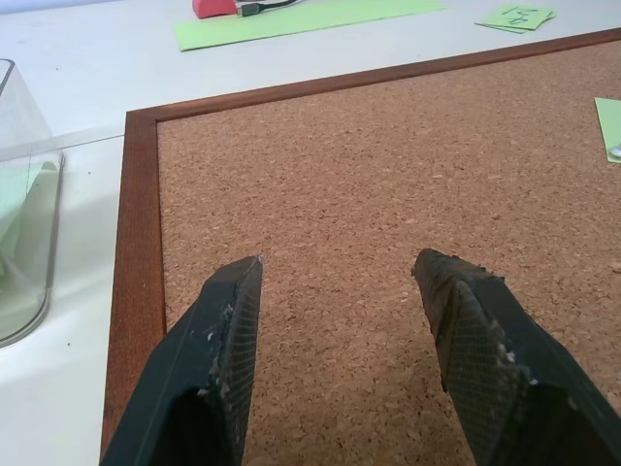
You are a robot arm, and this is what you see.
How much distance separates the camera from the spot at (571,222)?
6.0 in

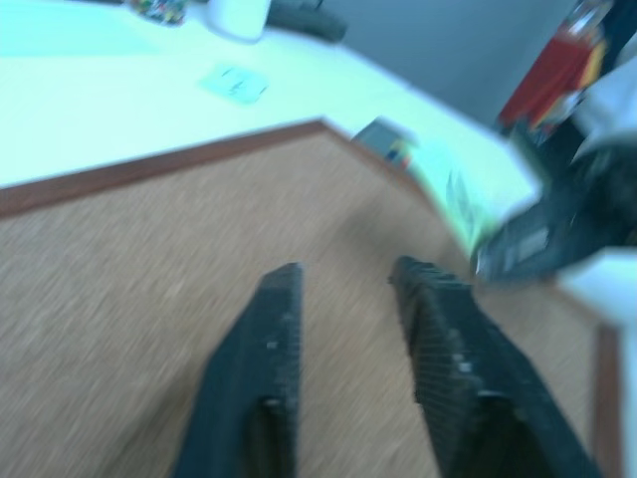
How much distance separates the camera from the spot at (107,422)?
5.0 in

